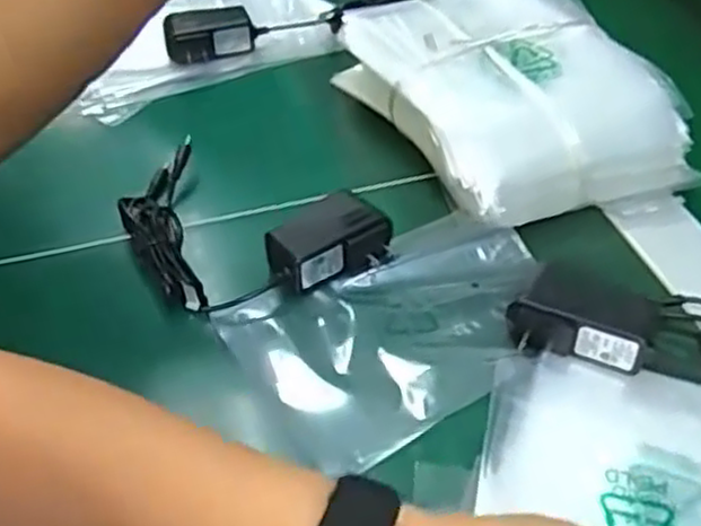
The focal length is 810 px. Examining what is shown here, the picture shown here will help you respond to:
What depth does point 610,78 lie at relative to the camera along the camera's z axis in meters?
0.547

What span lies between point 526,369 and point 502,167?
0.144m

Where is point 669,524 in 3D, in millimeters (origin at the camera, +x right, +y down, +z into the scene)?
(137, 112, 358)

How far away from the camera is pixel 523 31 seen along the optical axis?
0.554 meters

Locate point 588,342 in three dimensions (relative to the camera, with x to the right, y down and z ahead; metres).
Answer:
(0.127, 0.043, 0.444)

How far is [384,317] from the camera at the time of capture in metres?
0.471

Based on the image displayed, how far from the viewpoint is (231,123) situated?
2.081 feet

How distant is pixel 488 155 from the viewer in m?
0.520

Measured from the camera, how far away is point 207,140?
633 millimetres

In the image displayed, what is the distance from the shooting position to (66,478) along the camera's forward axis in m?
0.301

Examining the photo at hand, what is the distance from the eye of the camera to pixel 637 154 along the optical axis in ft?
1.741

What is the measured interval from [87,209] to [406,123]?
0.240 metres

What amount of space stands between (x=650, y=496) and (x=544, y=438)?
1.98 inches

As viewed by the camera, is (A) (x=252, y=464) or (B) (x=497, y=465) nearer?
(A) (x=252, y=464)

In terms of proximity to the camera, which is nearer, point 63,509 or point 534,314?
point 63,509

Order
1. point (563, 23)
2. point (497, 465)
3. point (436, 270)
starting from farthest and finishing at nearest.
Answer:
point (563, 23) → point (436, 270) → point (497, 465)

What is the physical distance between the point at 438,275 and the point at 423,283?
0.42 inches

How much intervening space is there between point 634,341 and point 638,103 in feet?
0.610

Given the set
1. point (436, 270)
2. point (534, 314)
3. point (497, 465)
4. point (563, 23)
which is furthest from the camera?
point (563, 23)

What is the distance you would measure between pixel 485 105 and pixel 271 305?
19.3cm

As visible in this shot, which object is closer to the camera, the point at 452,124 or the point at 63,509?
the point at 63,509

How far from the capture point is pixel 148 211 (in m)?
0.518

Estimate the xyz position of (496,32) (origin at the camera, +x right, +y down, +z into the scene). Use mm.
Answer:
(99, -158, 564)
